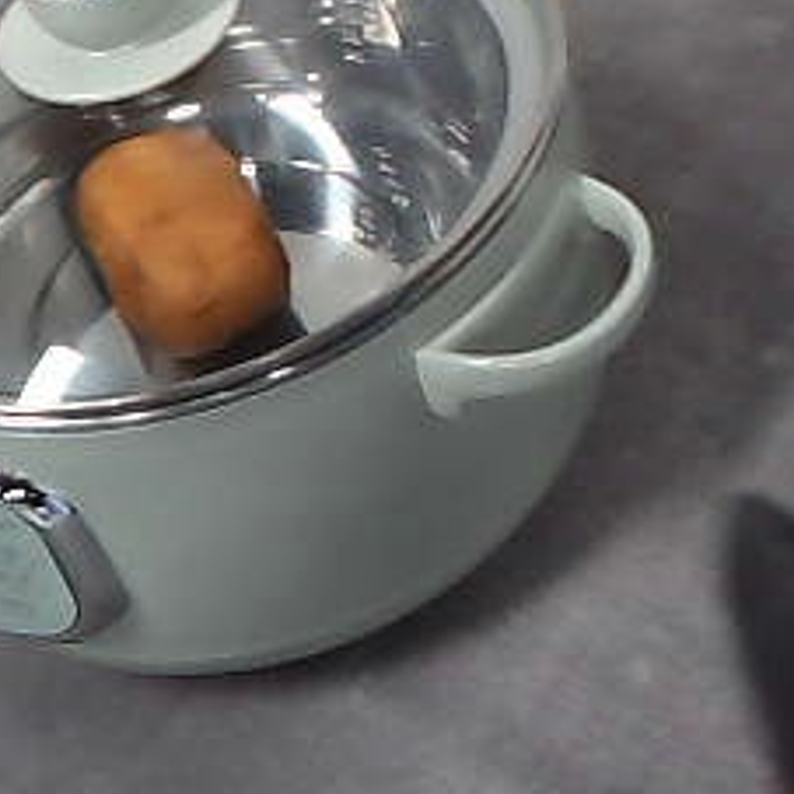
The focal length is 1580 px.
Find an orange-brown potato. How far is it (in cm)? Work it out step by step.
Pixel: (183, 246)
Opposite edges: (105, 277), (258, 201)
Apparent size = √((258 - 105)² + (277 - 201)²) = 171 px
Real size ≈ 5.3 cm
Distance = focal length × real size / apparent size = 1580 × 5.3 / 171 = 49.0 cm
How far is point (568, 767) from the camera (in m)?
0.422
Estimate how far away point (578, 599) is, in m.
0.458
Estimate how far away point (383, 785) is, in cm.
43.1
